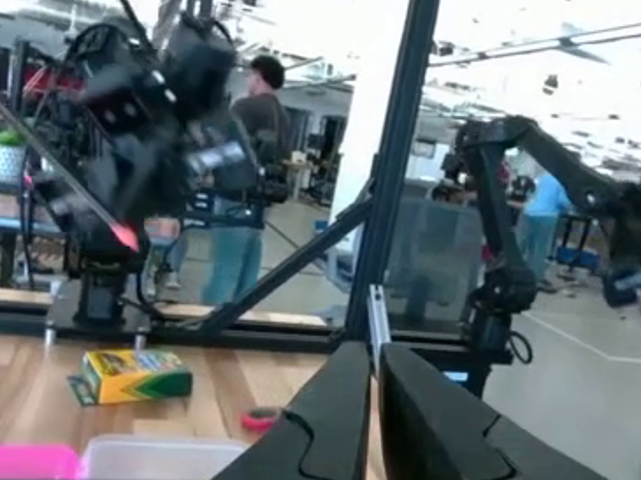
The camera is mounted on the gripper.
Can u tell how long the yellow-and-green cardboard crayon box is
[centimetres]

11.4 cm

